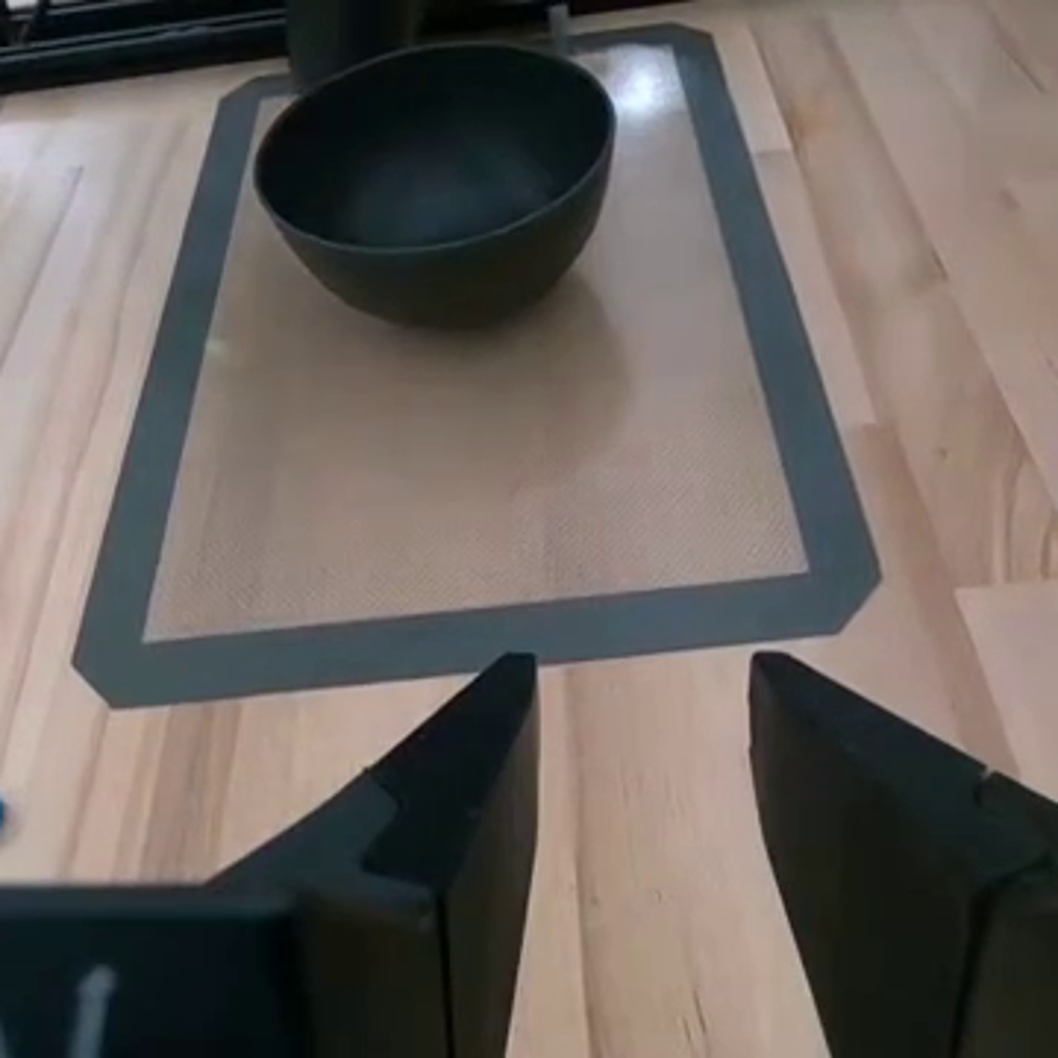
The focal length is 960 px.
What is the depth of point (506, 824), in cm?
8.2
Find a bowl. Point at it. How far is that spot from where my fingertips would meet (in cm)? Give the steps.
Where the fingertips would meet: pixel (651, 704), depth: about 11.0 cm
Bowl: pixel (439, 171), depth: about 45.3 cm
Ahead = object depth - fingertip depth = 45.3 - 11.0 = 34.3 cm
Right of the fingertips: about -6.9 cm
Down from the fingertips: about -19.4 cm
Distance = sqrt(ahead^2 + right^2 + down^2) = sqrt(34.3^2 + (-6.9)^2 + (-19.4)^2) = 40.0 cm
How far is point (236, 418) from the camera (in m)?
0.414
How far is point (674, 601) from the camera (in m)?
0.340
